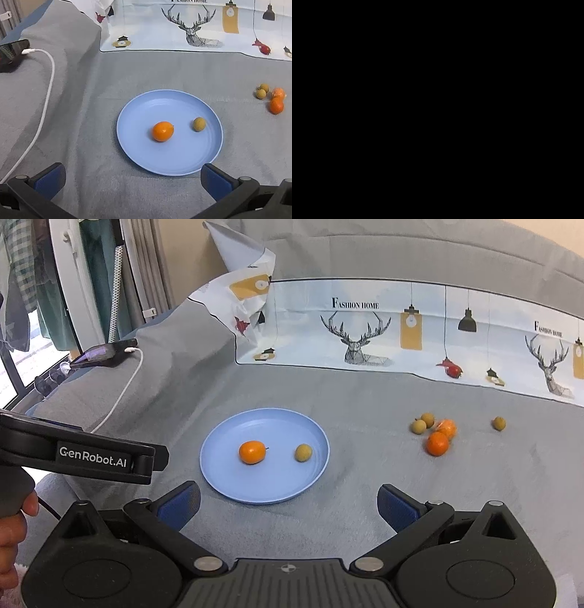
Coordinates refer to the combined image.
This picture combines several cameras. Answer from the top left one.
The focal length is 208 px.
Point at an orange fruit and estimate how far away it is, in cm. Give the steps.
Location: (163, 131)
Edges: (151, 131), (174, 131)
Size in pixels = 174 - 151 = 23 px
Physical size: about 4.0 cm
Distance = focal length * physical size / size in pixels = 208 * 4.0 / 23 = 36.2 cm
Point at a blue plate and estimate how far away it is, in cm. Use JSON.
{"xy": [176, 163], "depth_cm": 33.4}
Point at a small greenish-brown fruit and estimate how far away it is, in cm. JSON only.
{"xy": [199, 124], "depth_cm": 36.9}
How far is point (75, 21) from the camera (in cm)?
42.5
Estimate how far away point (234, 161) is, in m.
0.334
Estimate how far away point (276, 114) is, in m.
0.400
